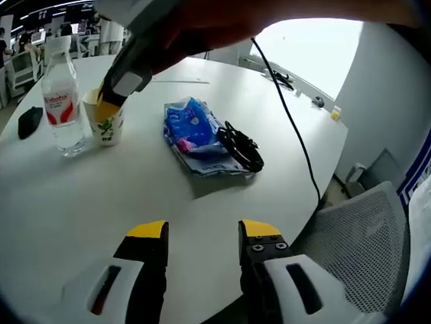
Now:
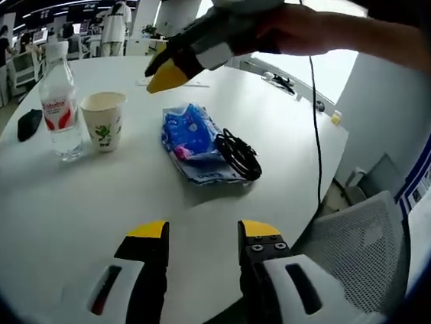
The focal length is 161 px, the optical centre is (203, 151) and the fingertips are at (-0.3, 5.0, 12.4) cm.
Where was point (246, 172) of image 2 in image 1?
[248, 164]
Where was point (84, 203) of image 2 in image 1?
[86, 198]
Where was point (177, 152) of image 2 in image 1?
[180, 144]
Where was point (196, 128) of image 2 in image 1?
[198, 121]
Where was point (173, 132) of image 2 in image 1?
[175, 126]
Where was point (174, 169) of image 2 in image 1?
[177, 162]
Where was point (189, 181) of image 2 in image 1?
[192, 173]
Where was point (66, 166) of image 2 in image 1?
[68, 161]
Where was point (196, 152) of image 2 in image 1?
[199, 145]
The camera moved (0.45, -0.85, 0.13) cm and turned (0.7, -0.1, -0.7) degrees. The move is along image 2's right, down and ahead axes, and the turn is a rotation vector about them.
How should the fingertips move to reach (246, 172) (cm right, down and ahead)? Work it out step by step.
Match in image 1: (248, 164)
Lens distortion: small
Corrected for the turn = (248, 164) rotated by (-0.7, 0.1, 0.7) degrees = (248, 167)
Shift in y = 167 - 172 = -5 px, too small to triangulate
Depth by eye ≈ 23.8 cm
Right of the camera ≈ 6.4 cm
Down from the camera ≈ 3.3 cm
Offset = (right, down, depth) - fingertips = (6.4, 3.3, 23.8) - (-0.3, 5.0, 12.4) = (6.7, -1.7, 11.4) cm
Between the fingers? no
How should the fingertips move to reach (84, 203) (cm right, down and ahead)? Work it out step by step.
Match in image 1: (86, 198)
Lens distortion: too large to triangulate
Depth by eye ≈ 15.6 cm
Right of the camera ≈ -15.2 cm
Down from the camera ≈ 6.7 cm
Offset = (right, down, depth) - fingertips = (-15.2, 6.7, 15.6) - (-0.3, 5.0, 12.4) = (-14.9, 1.7, 3.2) cm
Between the fingers? no
